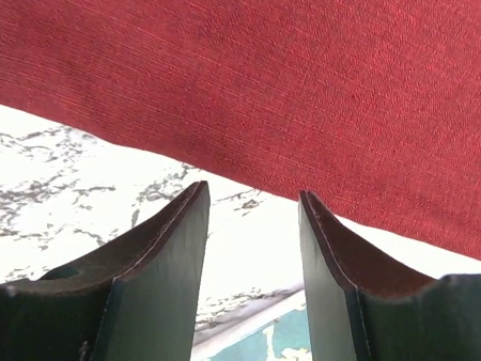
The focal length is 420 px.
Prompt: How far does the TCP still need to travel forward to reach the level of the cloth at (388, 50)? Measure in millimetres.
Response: 68 mm

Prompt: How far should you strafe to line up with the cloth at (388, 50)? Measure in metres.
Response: right 0.059 m

